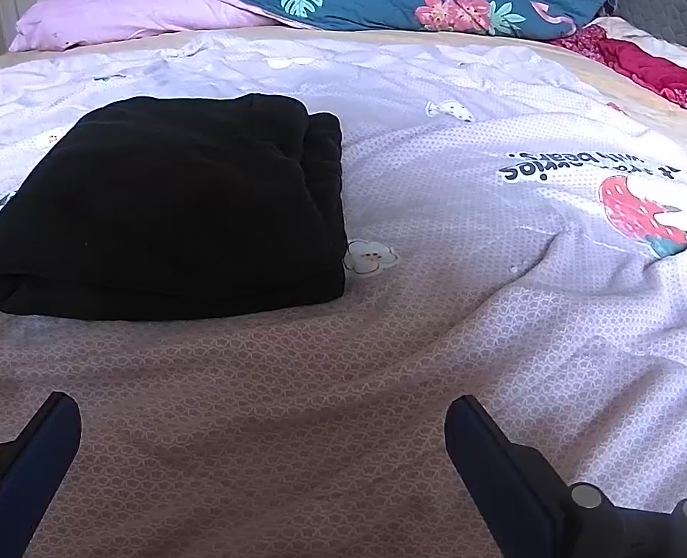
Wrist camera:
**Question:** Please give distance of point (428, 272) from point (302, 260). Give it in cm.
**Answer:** Roughly 6.9 cm in a straight line.

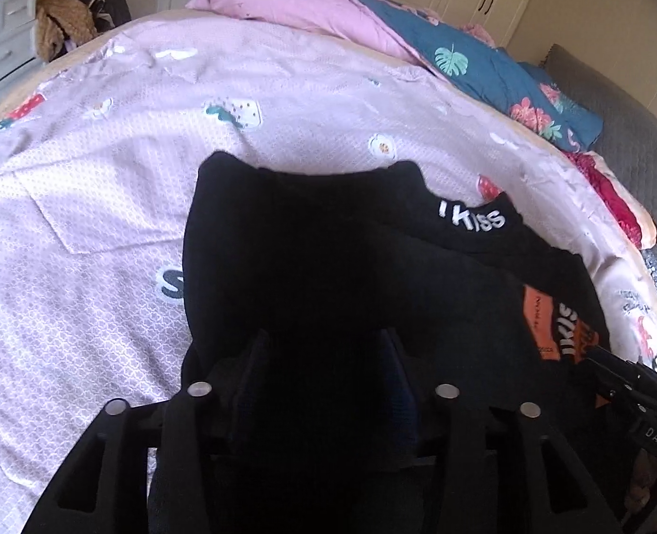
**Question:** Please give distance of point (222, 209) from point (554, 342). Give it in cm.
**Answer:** Roughly 24.9 cm in a straight line.

